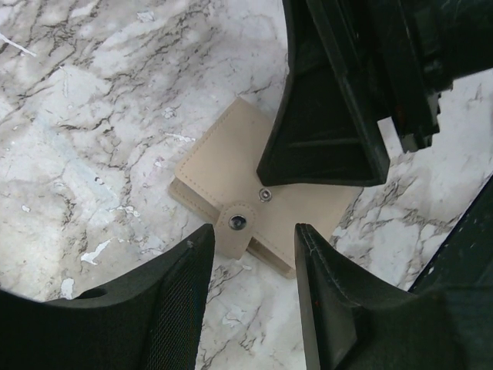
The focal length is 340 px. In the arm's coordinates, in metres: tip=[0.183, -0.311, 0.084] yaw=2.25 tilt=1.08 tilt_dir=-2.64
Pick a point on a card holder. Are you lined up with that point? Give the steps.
Card holder: pixel (254, 212)
Where the gripper would land if lowered vertically: (229, 235)
Gap right in the image: about 0.015 m
Gap up in the image: about 0.014 m
Image right, in the arm's axes = (cos(yaw), sin(yaw)) = (cos(2.25), sin(2.25)) = (-0.628, 0.778)
Image up, in the arm's axes = (-sin(yaw), cos(yaw)) = (-0.778, -0.628)
Move = gap right * image right + gap up * image up = 0.015 * (-0.628, 0.778) + 0.014 * (-0.778, -0.628) = (-0.020, 0.003) m
Target = tip + move = (0.183, -0.311) + (-0.020, 0.003) = (0.163, -0.308) m
Distance to move = sqrt((-0.020)^2 + 0.003^2) = 0.02022 m
Lined up (within 0.02 m)? 0.02022 >= 0.02, so no
